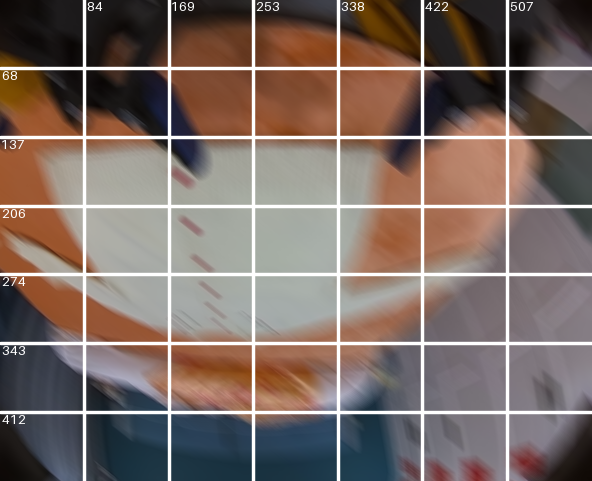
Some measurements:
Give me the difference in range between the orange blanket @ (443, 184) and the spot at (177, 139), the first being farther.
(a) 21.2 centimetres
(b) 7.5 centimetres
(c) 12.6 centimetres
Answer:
a
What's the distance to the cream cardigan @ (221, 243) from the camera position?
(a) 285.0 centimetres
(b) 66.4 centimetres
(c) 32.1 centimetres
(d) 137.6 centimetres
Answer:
c
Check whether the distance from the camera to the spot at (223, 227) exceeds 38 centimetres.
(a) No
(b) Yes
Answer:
a
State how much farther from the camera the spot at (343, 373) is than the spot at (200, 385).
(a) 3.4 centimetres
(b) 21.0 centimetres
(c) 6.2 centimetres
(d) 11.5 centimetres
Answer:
b
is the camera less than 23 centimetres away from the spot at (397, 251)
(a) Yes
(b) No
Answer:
b
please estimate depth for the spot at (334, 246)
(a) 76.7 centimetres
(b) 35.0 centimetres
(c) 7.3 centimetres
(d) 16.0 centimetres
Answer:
b
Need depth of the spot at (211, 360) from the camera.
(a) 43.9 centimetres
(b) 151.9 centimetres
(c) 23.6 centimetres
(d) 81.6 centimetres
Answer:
d
